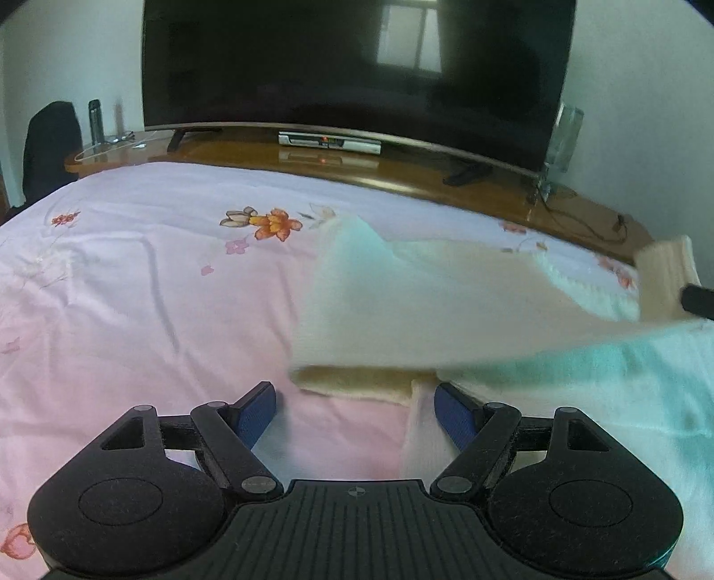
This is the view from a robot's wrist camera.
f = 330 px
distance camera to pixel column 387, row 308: 0.184 meters
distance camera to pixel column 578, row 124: 0.661 meters
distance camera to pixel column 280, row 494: 0.062 meters
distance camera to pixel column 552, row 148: 0.718 meters
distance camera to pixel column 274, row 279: 0.212 meters
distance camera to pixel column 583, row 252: 0.328 meters
